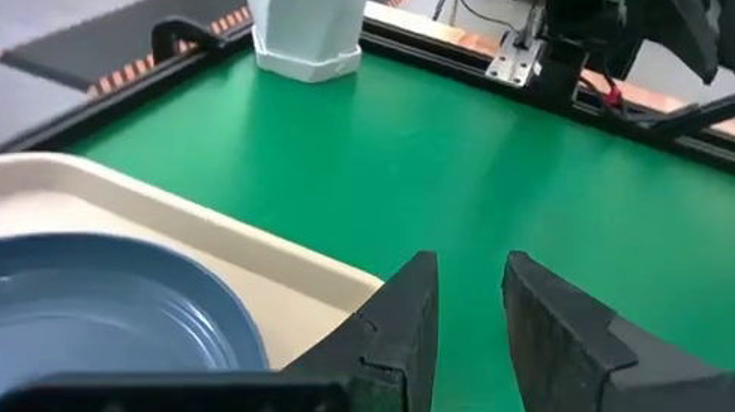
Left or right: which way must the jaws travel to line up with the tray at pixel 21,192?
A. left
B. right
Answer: A
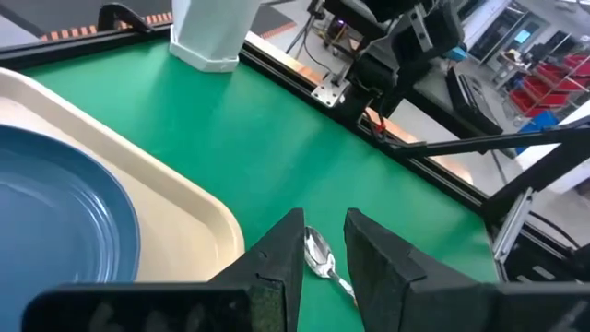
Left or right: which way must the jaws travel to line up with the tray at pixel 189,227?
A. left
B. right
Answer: A
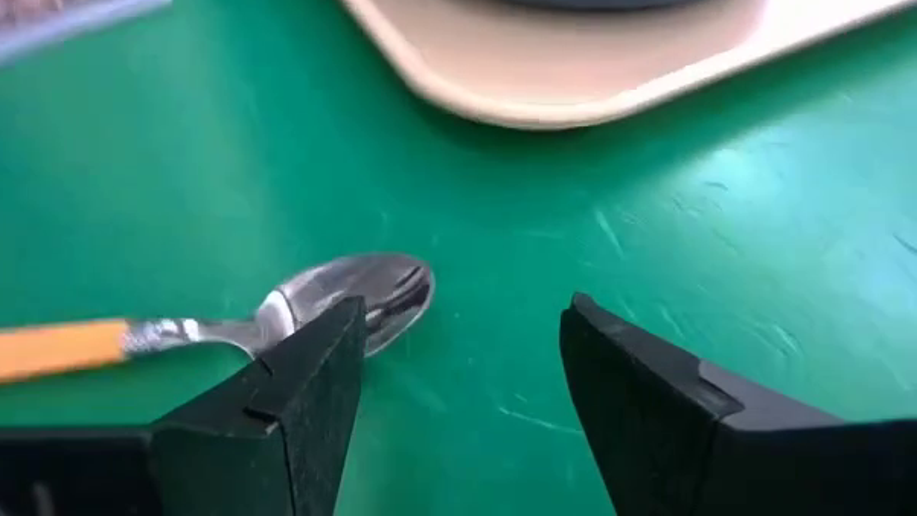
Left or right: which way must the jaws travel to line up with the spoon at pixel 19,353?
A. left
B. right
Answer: A
